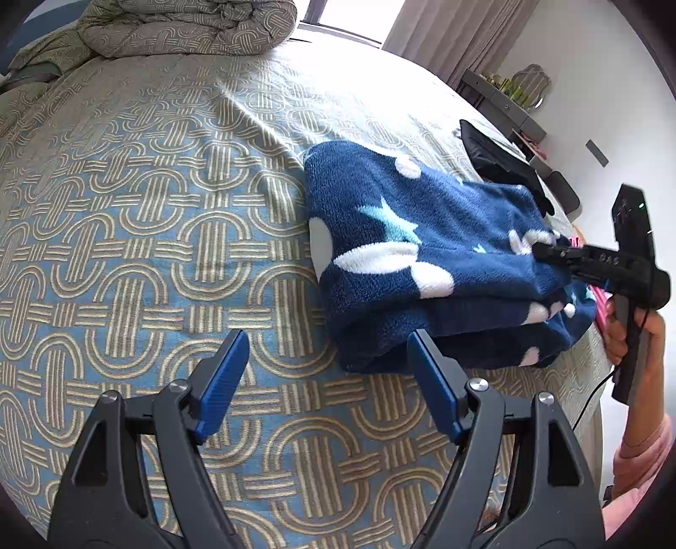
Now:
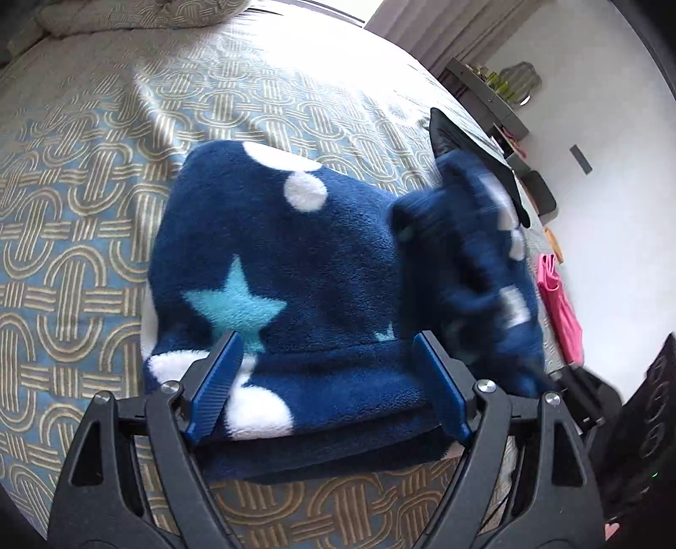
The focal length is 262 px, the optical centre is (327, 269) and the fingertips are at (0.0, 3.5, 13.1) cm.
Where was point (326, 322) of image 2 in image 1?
[443, 237]
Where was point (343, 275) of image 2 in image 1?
[443, 214]
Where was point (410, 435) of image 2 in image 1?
[511, 323]
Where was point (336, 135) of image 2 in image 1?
[398, 144]
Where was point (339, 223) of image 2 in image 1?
[432, 185]
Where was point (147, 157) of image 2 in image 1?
[262, 152]
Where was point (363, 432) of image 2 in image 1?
[486, 307]
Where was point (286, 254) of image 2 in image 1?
[408, 200]
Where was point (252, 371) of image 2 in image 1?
[417, 253]
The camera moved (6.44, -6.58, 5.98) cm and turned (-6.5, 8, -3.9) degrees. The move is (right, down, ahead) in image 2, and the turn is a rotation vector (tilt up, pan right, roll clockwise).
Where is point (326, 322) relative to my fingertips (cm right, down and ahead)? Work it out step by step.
Same point in image 1: (443, 237)
Lens distortion: small
With the camera's turn undone = (443, 237) rotated by (6.5, -8, 3.9) degrees = (406, 215)
Shift in y = 215 - 322 = -107 px
Pixels from centre = 215 - 269 = -54 px
Depth = (focal length × move down - pixels from centre × move ahead) / shift = (262 × (-6.58) - (-54) × 5.98) / (-107) = (-1723.96 - (-322.92)) / (-107) = -1401.04 / (-107) = 13.1 cm
Right of the camera = (x - centre x) × depth / focal length = (326 - 327) × 13.1 / 262 = 0.0 cm
Down from the camera = (y - centre y) × depth / focal length = (322 - 269) × 13.1 / 262 = 2.6 cm
From the fingertips = (right, down, depth) - fingertips = (0.0, 2.6, 13.1) - (0.0, 3.5, 13.1) = (0.0, -0.9, 0.0) cm
Would closing now pinch that exact spot? yes
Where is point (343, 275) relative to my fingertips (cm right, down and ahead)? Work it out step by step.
Same point in image 1: (443, 214)
Lens distortion: small
With the camera's turn undone = (443, 214) rotated by (6.5, -8, 3.9) degrees = (408, 192)
Shift in y = 192 - 275 = -83 px
Pixels from centre = 192 - 269 = -77 px
Depth = (focal length × move down - pixels from centre × move ahead) / shift = (262 × (-6.58) - (-77) × 5.98) / (-83) = (-1723.96 - (-460.46)) / (-83) = -1263.5 / (-83) = 15.2 cm
Right of the camera = (x - centre x) × depth / focal length = (343 - 327) × 15.2 / 262 = 0.9 cm
Down from the camera = (y - centre y) × depth / focal length = (275 - 269) × 15.2 / 262 = 0.3 cm
From the fingertips = (right, down, depth) - fingertips = (0.9, 0.3, 15.2) - (0.0, 3.5, 13.1) = (0.9, -3.2, 2.1) cm
Would closing now pinch that exact spot? no
